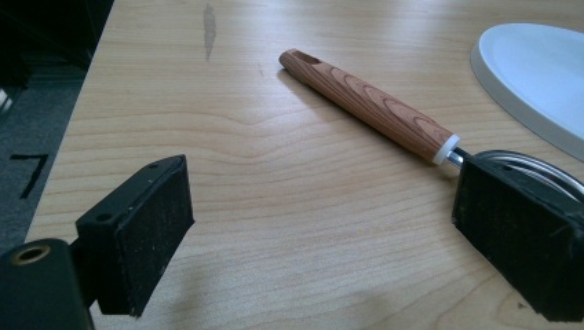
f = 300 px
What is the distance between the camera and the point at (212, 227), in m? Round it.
Roughly 0.12 m.
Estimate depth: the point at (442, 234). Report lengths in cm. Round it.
It's roughly 14 cm from the lens.
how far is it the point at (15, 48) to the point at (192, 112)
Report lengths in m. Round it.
Looks like 1.30 m.
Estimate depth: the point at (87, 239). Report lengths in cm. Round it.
Estimated at 6 cm.
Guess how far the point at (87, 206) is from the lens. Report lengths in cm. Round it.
Maybe 12 cm.
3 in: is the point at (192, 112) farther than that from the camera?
Yes.
